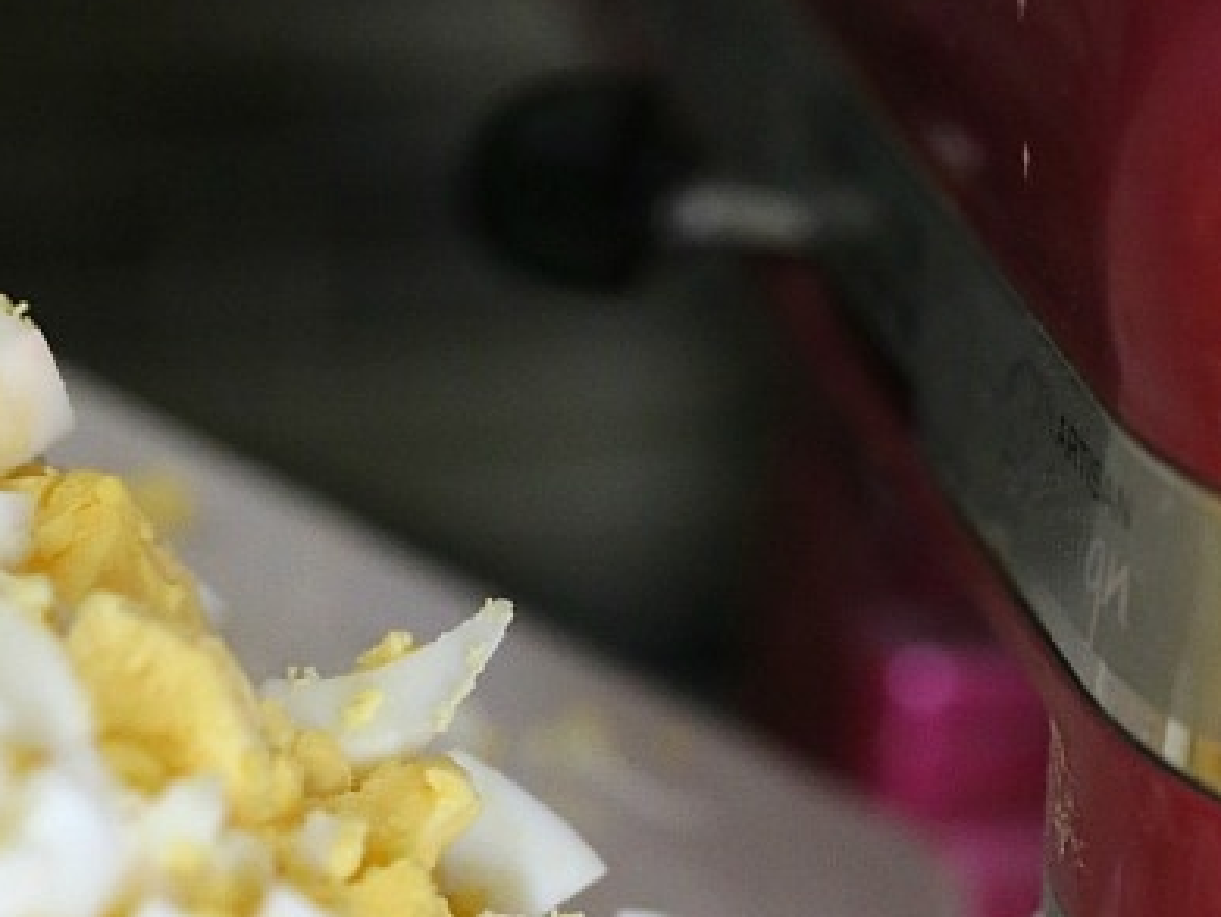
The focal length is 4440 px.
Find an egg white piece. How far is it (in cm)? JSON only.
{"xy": [396, 690], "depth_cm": 31.4}
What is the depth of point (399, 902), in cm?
28.7
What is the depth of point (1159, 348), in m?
0.280
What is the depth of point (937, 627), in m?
0.410
